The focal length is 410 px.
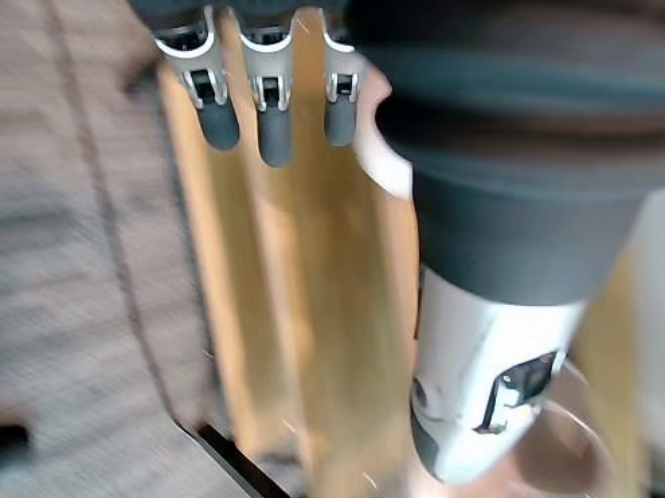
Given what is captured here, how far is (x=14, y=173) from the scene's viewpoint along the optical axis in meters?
0.504

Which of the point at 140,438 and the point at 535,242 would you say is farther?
the point at 140,438

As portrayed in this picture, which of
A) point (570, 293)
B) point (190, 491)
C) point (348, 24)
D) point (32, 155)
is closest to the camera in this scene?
point (348, 24)

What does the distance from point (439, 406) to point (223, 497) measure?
2.613 feet

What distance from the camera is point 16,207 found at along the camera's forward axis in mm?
510

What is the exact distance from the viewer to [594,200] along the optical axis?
6.3 centimetres

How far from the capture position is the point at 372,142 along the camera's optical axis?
0.753ft

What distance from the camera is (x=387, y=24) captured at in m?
0.055

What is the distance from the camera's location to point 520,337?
9.4cm

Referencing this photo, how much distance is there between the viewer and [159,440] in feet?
2.194

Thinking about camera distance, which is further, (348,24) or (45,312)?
(45,312)

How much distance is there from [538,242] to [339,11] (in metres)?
0.051

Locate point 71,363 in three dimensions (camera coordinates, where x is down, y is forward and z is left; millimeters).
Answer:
(168, 577, 384)

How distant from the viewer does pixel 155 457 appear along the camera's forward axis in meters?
0.665

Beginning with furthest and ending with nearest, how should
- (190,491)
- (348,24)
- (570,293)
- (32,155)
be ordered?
1. (190,491)
2. (32,155)
3. (570,293)
4. (348,24)

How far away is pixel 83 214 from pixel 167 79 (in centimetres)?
22.8

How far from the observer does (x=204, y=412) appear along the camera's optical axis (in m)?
0.717

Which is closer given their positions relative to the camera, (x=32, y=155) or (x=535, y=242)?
(x=535, y=242)

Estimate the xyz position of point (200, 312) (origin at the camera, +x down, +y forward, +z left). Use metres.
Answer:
(0.111, 0.702, 0.234)

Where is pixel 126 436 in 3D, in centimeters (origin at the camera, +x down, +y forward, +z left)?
(30.1, 63.4, 33.0)

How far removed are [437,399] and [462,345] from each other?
0.025 m

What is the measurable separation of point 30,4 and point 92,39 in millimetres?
77

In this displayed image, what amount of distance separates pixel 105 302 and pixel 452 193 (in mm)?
657
